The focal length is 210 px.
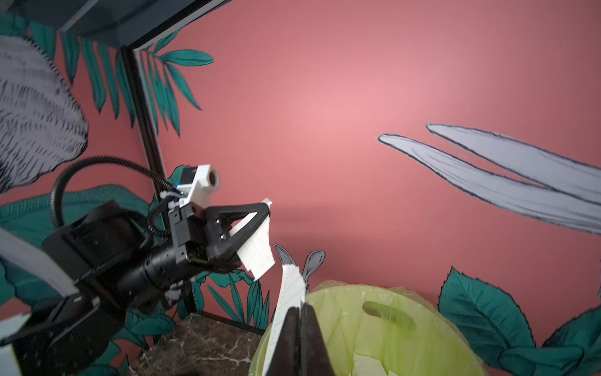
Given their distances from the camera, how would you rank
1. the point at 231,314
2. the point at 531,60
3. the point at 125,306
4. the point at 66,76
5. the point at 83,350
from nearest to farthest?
1. the point at 83,350
2. the point at 125,306
3. the point at 531,60
4. the point at 66,76
5. the point at 231,314

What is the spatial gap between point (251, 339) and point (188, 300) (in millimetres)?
355

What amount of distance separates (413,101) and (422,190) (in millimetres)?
176

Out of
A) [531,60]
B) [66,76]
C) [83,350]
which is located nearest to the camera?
[83,350]

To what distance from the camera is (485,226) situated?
16.53 inches

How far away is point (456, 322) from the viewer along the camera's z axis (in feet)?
1.557

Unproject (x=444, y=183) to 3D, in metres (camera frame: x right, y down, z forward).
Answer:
(0.307, -0.019, 0.439)

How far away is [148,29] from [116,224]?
0.690 metres

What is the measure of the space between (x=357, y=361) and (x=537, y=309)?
14.22 inches

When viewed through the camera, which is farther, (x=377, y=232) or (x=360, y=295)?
(x=377, y=232)

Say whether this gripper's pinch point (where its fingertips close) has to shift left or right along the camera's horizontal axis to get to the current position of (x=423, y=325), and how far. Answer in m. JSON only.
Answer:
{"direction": "right", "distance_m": 0.190}

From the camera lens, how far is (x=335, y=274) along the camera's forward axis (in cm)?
58.9

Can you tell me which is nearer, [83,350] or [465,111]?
[83,350]

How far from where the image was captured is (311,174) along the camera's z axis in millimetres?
562

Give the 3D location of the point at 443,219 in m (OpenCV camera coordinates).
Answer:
(0.313, 0.053, 0.452)

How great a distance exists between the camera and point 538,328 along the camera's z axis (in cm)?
41.0

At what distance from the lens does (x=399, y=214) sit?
0.489 metres

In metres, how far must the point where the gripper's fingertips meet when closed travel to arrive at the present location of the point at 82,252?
0.259

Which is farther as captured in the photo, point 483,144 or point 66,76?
point 66,76

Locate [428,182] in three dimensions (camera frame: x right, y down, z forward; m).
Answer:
(0.282, -0.021, 0.452)

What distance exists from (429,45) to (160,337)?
1.155m

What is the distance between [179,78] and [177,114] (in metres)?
0.105

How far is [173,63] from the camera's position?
0.679 m

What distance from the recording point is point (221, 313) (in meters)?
0.829

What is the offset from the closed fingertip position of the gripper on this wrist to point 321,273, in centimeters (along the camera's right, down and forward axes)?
(6.8, 16.6, 51.2)

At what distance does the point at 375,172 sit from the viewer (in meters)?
0.495

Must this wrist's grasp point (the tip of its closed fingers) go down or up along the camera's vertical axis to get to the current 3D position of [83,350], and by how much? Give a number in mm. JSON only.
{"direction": "down", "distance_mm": 100}
